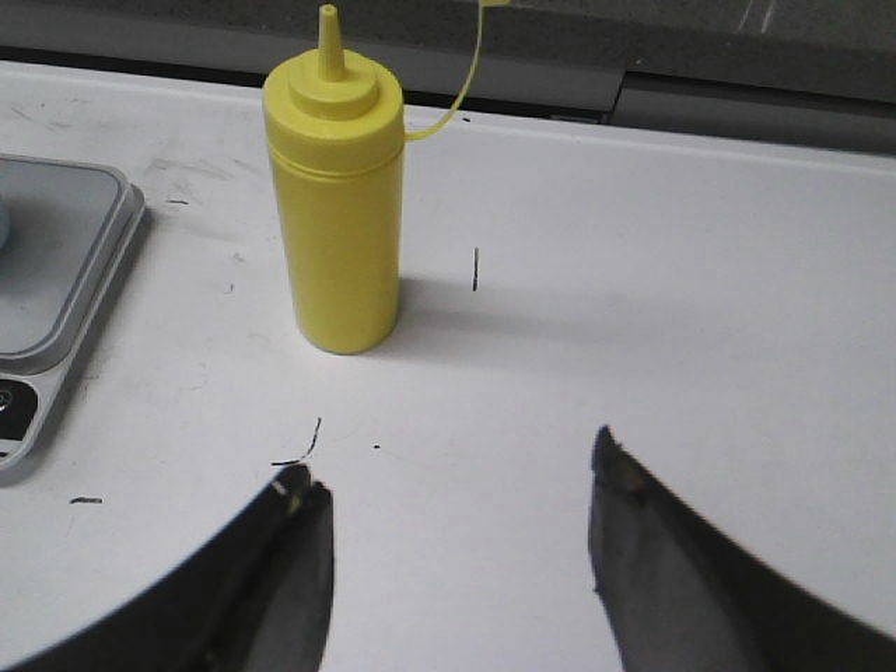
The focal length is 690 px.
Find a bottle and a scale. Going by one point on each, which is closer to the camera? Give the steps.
Bottle: pixel (333, 105), depth ≈ 28.3 cm
Scale: pixel (73, 217), depth ≈ 41.0 cm
Compare the depths: 28.3 < 41.0
Closer to the camera: bottle
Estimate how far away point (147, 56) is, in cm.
55.1
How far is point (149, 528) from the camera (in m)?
0.346
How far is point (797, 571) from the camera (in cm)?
36.2
